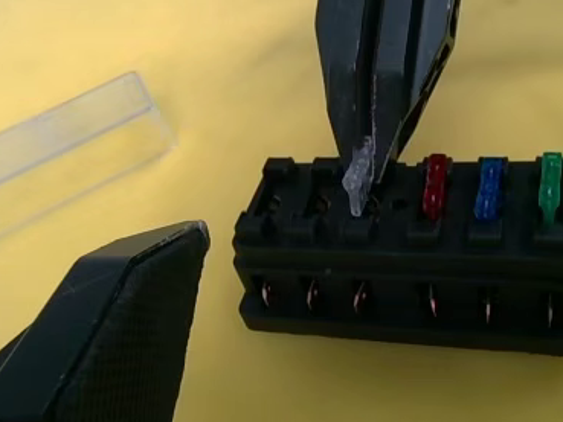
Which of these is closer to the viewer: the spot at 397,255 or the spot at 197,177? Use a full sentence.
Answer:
Comparing the spot at 397,255 and the spot at 197,177, the smaller distance from the camera belongs to the spot at 397,255.
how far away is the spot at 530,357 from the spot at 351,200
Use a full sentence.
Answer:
The 3D distance between the spot at 351,200 and the spot at 530,357 comes to 5.9 cm.
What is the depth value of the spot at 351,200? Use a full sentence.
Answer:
From the viewpoint of this photo, the spot at 351,200 is 15.2 cm away.
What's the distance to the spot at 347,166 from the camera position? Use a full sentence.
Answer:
The distance from the camera to the spot at 347,166 is 15.3 cm.
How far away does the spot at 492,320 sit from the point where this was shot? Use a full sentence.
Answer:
The camera sees the spot at 492,320 at a depth of 14.5 cm.
